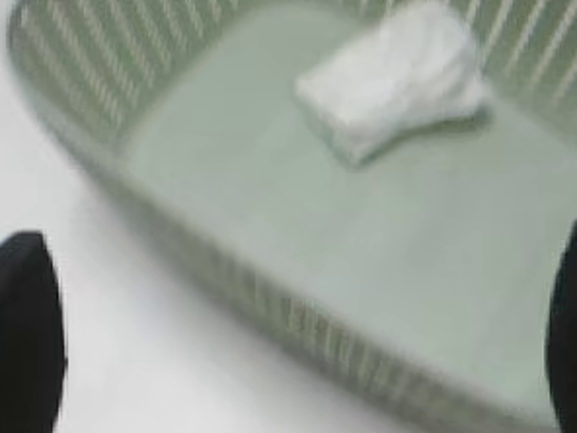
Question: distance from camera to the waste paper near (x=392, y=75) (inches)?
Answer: 12.9 in.

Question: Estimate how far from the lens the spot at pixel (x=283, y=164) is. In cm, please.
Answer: 33.3 cm.

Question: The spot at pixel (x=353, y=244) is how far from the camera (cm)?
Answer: 32.0 cm.

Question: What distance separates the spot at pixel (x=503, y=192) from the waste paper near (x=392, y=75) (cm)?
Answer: 5.5 cm.

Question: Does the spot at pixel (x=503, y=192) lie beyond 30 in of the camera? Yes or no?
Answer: No.

